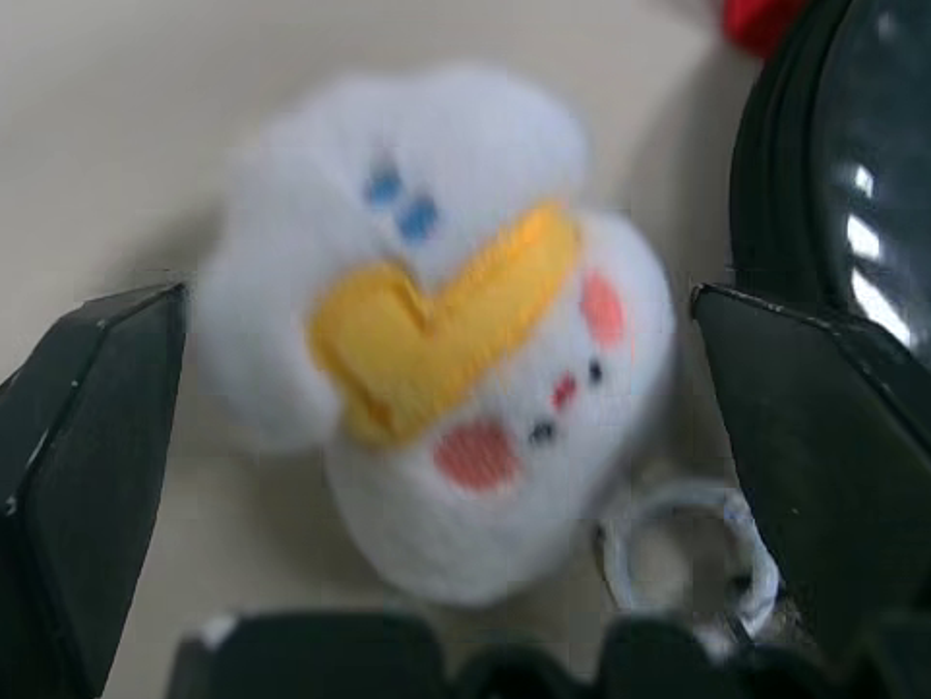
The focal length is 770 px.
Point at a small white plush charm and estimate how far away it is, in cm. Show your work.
Pixel: (432, 337)
Endpoints: (268, 127), (607, 483)
Span in pixels = sqrt((607 - 268)^2 + (483 - 127)^2) = 492 px
Actual span ≈ 6.6 cm
Distance = focal length * actual span / span in pixels = 770 * 6.6 / 492 = 10.3 cm
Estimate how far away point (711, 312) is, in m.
0.106
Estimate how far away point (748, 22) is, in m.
0.151
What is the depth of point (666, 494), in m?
0.115
